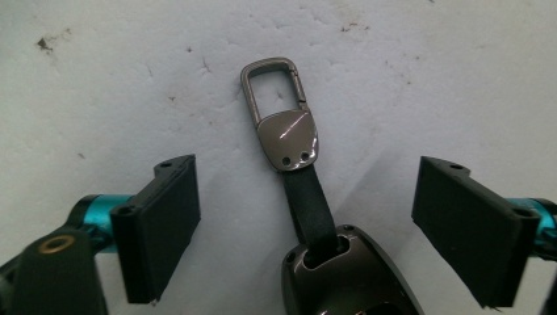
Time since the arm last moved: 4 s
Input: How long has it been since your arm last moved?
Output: It has been 4 seconds since my arm last moved.
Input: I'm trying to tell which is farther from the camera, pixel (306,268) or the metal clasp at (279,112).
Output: The metal clasp at (279,112) is deeper.
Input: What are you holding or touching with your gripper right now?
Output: My gripper isn't holding or touching anything.
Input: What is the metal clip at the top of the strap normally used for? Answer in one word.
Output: Attaching
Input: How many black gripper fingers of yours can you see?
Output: I can see two black gripper fingers.
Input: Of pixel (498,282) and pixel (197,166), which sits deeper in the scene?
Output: That's pixel (197,166).
